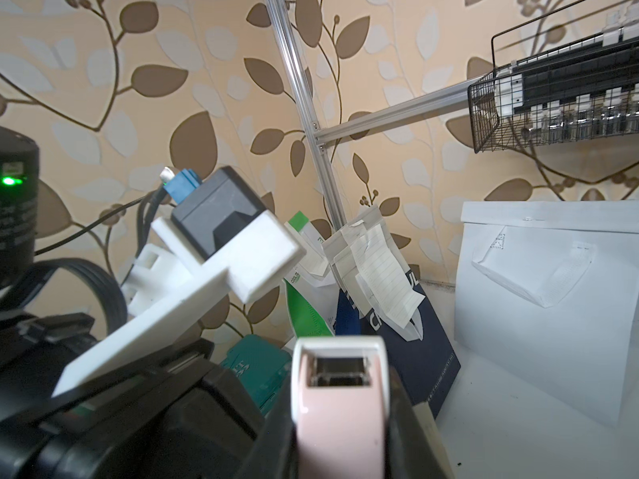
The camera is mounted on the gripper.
The camera sees pixel (47, 19) at a depth of 0.447m.
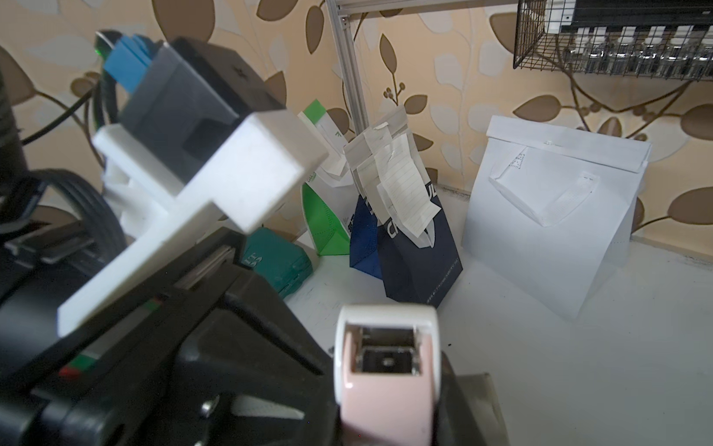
The camera sees pixel (505, 377) at a depth of 0.410m.
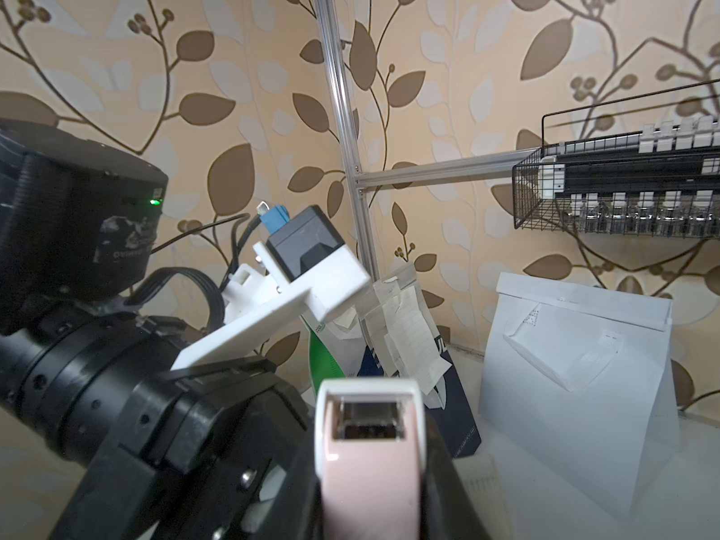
The camera sees pixel (706, 383) at a depth of 0.477m.
